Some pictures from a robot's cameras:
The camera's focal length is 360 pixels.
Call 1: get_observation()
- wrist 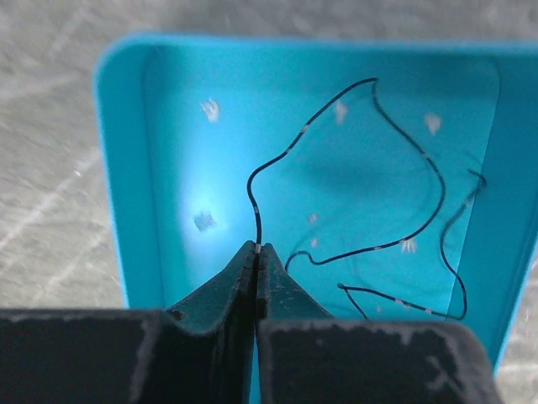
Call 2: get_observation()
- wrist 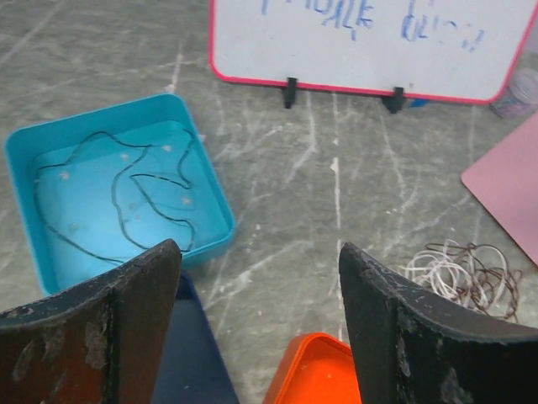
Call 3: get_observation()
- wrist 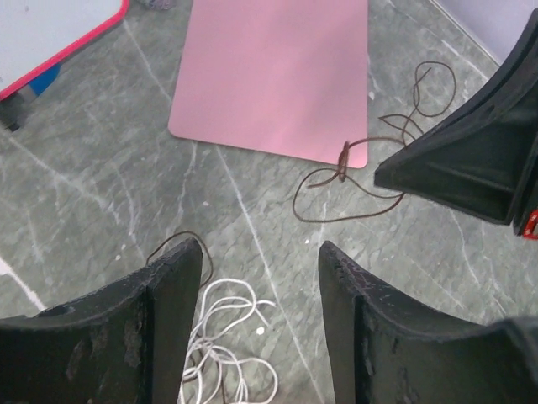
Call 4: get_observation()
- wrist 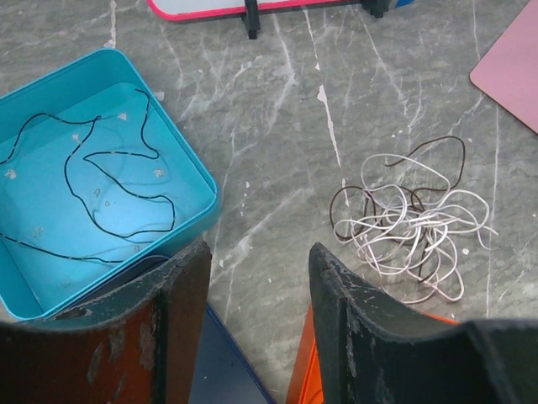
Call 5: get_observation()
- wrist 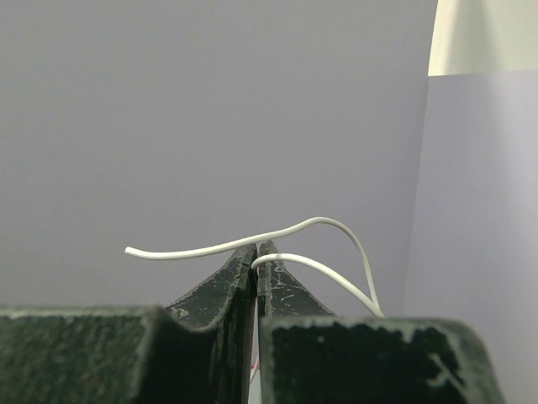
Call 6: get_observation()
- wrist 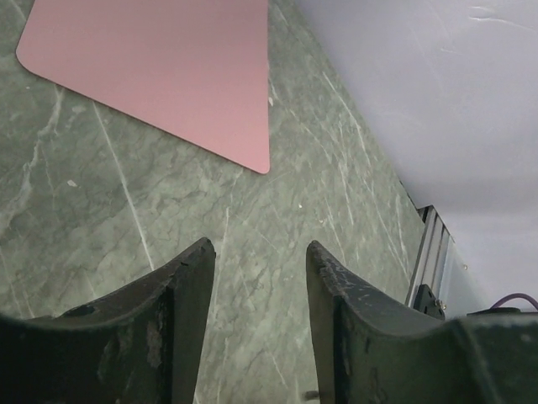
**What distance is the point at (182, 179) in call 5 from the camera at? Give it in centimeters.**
About 61.5 cm

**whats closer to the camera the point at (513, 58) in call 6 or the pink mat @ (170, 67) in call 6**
The pink mat @ (170, 67) in call 6

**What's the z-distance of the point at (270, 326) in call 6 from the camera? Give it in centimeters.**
About 30.7 cm

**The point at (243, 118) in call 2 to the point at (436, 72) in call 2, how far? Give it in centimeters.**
About 27.1 cm

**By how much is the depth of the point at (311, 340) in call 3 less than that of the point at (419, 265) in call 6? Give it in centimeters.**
20.8 cm

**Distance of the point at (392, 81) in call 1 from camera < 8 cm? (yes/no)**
No

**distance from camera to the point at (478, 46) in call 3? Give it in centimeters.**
About 50.6 cm

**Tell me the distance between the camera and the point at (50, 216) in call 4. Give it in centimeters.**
About 34.0 cm

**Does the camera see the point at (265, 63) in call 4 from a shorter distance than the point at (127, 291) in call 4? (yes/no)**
No

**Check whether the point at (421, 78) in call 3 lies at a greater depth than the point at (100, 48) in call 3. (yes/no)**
Yes

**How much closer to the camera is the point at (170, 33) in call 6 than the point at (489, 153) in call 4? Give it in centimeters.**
8.4 cm

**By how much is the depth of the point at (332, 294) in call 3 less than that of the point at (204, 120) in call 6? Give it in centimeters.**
20.9 cm

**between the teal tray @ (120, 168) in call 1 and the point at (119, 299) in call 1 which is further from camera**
The point at (119, 299) in call 1

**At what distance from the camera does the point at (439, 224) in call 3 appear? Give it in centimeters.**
About 40.9 cm

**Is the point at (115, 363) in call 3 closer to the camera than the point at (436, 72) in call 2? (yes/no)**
Yes

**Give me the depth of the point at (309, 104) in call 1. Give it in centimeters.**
About 18.9 cm

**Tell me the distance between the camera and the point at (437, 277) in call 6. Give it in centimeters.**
About 58.1 cm

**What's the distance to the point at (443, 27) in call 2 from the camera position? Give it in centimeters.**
About 46.5 cm

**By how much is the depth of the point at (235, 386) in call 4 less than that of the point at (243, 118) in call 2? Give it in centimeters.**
17.4 cm

